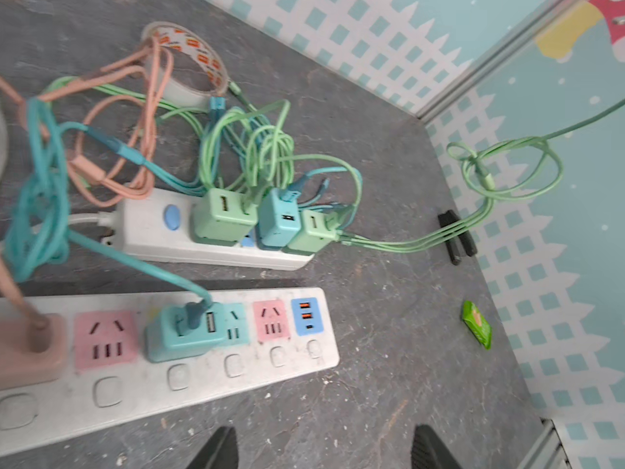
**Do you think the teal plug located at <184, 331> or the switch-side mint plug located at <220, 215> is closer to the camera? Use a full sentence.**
Depth-wise, of the teal plug located at <184, 331> and the switch-side mint plug located at <220, 215>, the nearer is the teal plug.

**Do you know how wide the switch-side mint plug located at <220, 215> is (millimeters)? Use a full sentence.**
The estimated width of the switch-side mint plug located at <220, 215> is 52 millimeters.

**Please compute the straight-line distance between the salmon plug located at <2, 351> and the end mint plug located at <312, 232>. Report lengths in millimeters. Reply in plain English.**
Straight-line distance, the salmon plug located at <2, 351> to the end mint plug located at <312, 232>: 218 millimeters.

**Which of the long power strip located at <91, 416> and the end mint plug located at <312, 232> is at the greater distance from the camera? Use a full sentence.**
As for the long power strip located at <91, 416> and the end mint plug located at <312, 232>, the farther away is the end mint plug.

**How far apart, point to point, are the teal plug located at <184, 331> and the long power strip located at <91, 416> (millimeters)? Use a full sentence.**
The direct distance between the teal plug located at <184, 331> and the long power strip located at <91, 416> works out to 71 millimeters.

